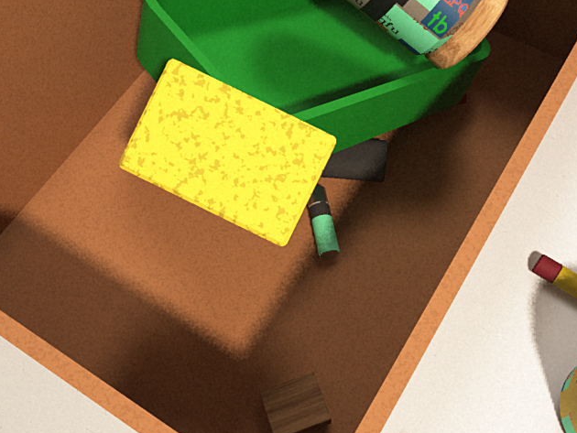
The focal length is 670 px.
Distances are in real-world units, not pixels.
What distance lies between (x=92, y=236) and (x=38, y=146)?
72 millimetres

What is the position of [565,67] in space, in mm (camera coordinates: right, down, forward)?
(129, -69, 310)

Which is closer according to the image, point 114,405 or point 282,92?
point 114,405

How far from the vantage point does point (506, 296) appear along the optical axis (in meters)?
0.44

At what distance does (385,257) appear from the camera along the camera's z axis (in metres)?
0.45

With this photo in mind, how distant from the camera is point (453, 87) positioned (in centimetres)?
45.9

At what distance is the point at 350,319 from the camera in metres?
0.43

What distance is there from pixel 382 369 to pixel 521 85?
9.68 inches

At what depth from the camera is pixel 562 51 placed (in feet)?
1.67

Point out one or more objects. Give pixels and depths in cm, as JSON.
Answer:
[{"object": "tray", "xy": [305, 60], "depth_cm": 46.3}, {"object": "plug", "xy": [359, 162], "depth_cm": 46.2}, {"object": "sponge", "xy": [227, 152], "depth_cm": 32.1}, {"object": "block", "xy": [295, 406], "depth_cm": 39.4}]

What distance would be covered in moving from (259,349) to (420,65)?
24.3 cm

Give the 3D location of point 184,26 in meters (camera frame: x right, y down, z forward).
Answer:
(-0.069, -0.127, 0.443)

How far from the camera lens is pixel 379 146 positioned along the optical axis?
1.528 feet

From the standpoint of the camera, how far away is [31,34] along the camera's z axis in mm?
406

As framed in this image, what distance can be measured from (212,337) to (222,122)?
16.8 cm

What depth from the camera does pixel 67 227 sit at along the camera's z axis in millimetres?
472

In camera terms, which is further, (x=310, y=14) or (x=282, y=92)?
(x=310, y=14)
